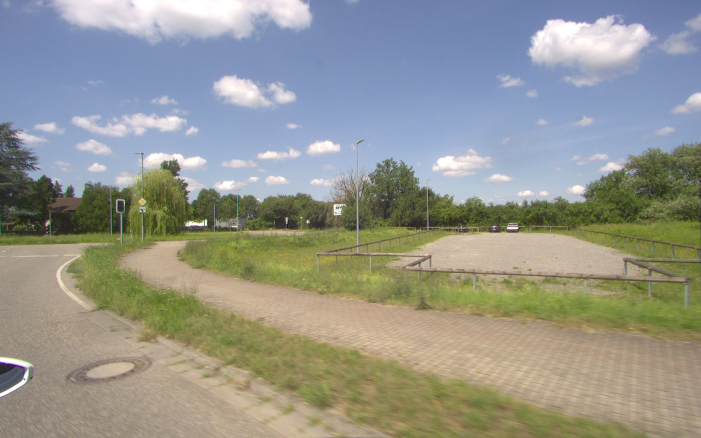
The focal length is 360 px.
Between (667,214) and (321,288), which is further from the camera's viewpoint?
(667,214)

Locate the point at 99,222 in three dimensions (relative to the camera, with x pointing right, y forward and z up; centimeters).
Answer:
(-4338, 6182, 46)

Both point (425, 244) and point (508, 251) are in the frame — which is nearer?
point (508, 251)

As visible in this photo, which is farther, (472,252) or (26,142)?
(26,142)

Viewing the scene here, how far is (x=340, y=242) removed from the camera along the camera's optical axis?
36566 mm

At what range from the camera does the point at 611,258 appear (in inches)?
860

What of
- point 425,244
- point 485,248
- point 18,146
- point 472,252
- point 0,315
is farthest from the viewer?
point 18,146

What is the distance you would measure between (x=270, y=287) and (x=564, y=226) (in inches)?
2529

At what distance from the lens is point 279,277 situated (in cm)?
1079

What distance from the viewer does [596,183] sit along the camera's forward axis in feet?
214

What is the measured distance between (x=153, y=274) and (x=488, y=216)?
63.7m

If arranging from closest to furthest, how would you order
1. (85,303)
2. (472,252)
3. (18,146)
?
(85,303) → (472,252) → (18,146)

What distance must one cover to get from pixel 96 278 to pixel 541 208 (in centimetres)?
6705

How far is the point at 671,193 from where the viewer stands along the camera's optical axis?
58.9m

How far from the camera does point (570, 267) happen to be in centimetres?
1834

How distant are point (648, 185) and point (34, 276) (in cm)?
7903

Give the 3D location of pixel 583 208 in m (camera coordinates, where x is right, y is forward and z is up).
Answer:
(39.49, 60.84, 2.88)

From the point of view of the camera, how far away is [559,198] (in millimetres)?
62688

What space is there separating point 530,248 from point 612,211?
41.6 metres

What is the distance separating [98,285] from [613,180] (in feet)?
253

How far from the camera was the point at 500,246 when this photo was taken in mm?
32105

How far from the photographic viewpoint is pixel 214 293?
834cm

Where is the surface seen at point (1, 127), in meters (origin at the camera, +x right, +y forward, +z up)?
(-52.49, 53.85, 14.25)
